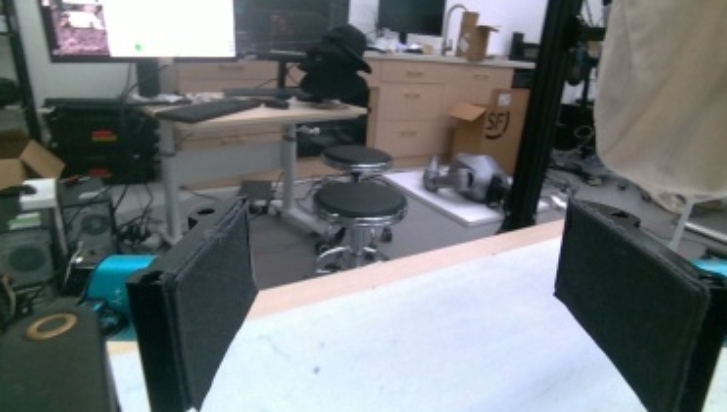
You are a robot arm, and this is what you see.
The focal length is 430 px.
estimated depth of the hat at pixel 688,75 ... 0.29 m
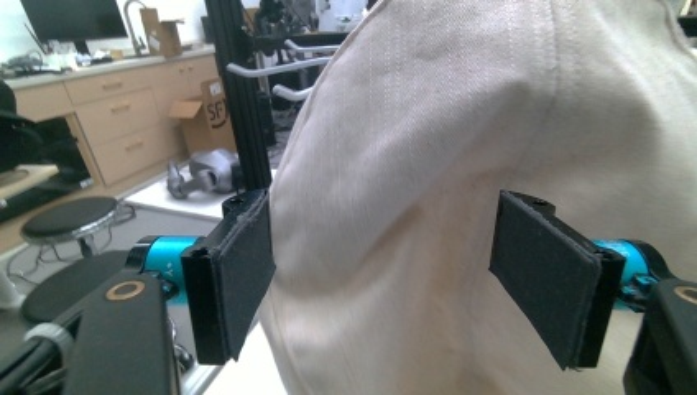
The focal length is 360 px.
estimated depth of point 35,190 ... 2.08 m
